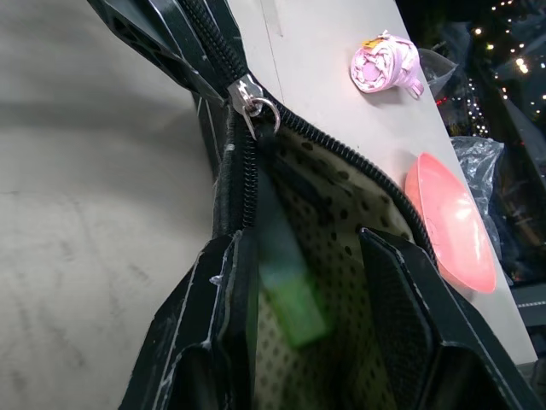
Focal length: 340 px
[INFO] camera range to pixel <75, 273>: 5.5 in
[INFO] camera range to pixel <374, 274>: 3.4 in
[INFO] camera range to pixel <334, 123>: 12.6 in
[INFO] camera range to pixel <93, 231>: 5.9 in
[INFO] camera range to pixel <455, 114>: 34.9 in
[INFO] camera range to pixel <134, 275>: 6.0 in
